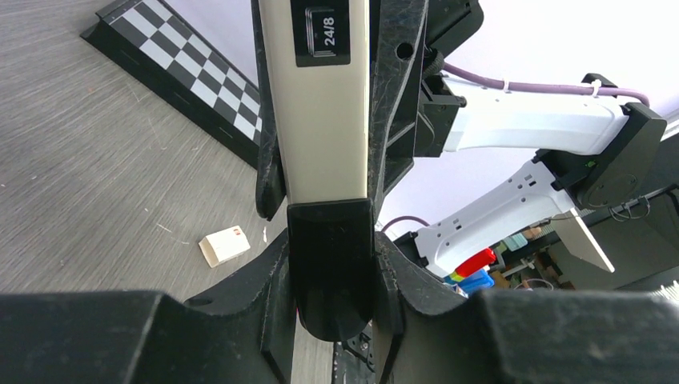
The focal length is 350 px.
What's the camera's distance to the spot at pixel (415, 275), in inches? Approximately 3.6 inches.
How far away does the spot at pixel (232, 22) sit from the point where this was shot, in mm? Roughly 617 millimeters.
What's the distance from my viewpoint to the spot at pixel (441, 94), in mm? Roughly 305 millimeters from the viewpoint.
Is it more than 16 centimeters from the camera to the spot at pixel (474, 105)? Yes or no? Yes.
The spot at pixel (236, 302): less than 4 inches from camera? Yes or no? Yes.
